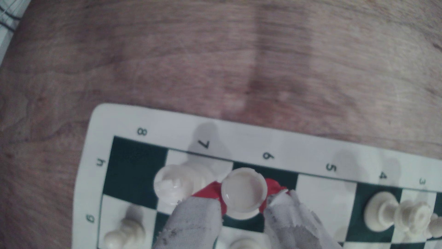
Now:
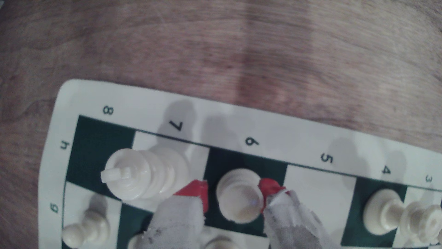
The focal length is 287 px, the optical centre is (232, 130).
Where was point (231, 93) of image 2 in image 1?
[249, 115]
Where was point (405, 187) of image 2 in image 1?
[401, 189]
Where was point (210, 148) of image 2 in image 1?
[234, 162]
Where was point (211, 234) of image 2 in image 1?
[235, 235]
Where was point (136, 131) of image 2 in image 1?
[168, 149]
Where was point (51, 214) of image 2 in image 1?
[87, 224]
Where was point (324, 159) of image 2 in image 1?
[329, 168]
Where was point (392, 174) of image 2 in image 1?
[388, 179]
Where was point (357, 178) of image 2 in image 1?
[357, 183]
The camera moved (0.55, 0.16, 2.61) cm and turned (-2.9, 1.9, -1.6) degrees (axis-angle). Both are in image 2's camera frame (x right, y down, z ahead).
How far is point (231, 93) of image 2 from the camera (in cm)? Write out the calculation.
In image 1: (249, 115)
Lens distortion: small
Corrected for the turn = (249, 115) rotated by (2.9, -1.9, 1.6) degrees = (240, 101)
Disparity in x = 240 - 231 = 9 px, too small to triangulate
Estimated depth ≈ 13.9 cm
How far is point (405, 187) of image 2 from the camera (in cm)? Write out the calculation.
In image 1: (401, 189)
Lens distortion: too large to triangulate
Estimated depth ≈ 13.1 cm
